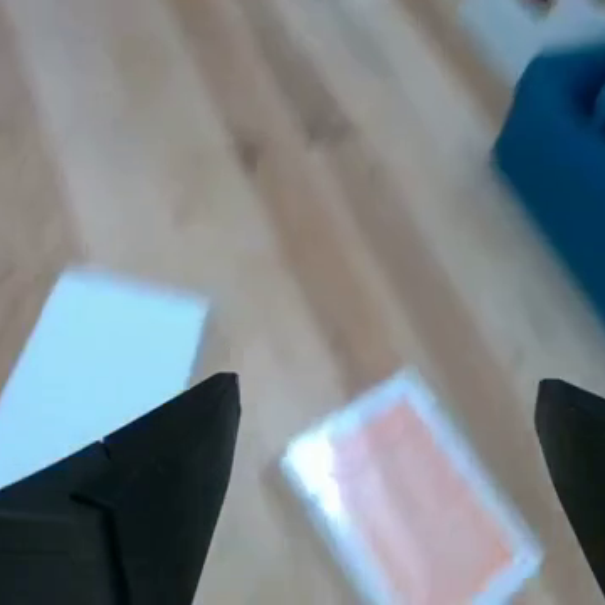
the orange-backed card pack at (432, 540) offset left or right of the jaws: Right by 0.024 metres
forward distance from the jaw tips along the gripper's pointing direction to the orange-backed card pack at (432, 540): 0.067 metres
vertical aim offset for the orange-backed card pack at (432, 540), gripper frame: Down by 0.100 metres
